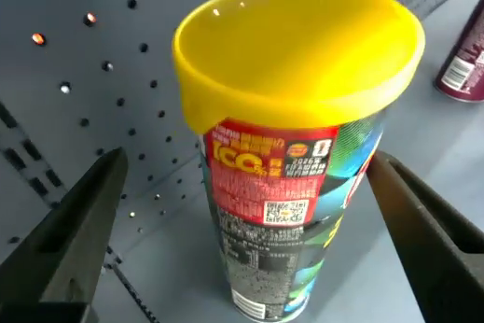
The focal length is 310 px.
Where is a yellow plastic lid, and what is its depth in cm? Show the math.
Position in the image: (290, 64)
Endpoints: (177, 68), (421, 55)
Span in pixels = sqrt((421 - 177)^2 + (68 - 55)^2) = 244 px
Actual span: about 6.0 cm
Distance from the camera = focal length * actual span / span in pixels = 310 * 6.0 / 244 = 7.6 cm
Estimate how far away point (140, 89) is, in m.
0.20
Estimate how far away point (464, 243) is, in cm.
8.1
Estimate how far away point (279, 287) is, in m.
0.15
